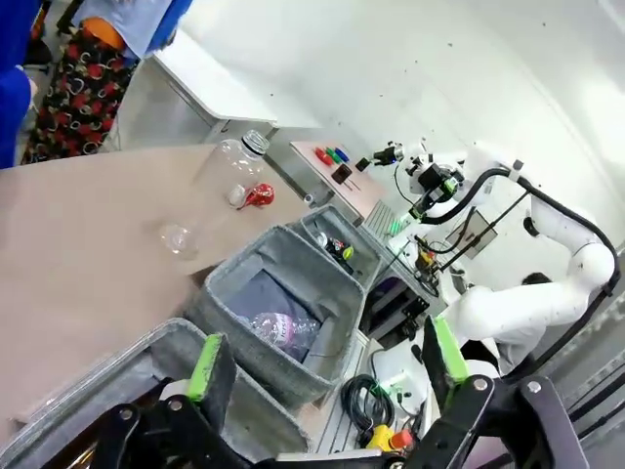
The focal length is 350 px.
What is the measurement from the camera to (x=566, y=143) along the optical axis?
8.308ft

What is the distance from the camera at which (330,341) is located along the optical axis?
609mm

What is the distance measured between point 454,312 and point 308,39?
2.699m

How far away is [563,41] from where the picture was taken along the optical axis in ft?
6.747

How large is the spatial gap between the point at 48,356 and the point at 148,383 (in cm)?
12.1

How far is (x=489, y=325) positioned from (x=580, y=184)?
2908 mm

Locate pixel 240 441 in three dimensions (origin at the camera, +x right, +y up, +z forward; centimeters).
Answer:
(-8.8, -24.6, 38.0)

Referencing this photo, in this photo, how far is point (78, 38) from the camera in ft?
2.627

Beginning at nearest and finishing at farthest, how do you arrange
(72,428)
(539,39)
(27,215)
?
(72,428)
(27,215)
(539,39)

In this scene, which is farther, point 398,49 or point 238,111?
point 398,49

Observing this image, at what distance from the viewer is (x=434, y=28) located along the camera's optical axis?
2.617 m

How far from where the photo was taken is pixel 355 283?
66.3 centimetres

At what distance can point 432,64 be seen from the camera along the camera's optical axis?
9.085 feet

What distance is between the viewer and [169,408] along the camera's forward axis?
9.6 centimetres

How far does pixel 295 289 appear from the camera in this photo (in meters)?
0.687

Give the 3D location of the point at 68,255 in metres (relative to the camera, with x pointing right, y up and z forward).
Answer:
(-0.316, -0.020, 0.384)

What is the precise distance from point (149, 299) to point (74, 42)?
0.944 metres

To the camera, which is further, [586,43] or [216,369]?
[586,43]

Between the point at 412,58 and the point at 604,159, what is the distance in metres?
1.997

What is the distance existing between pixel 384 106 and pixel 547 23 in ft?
5.635

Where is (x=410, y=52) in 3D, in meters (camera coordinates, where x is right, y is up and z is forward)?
(0.876, 1.672, 2.778)

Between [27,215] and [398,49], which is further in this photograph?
[398,49]

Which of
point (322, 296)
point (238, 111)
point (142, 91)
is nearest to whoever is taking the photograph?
point (322, 296)
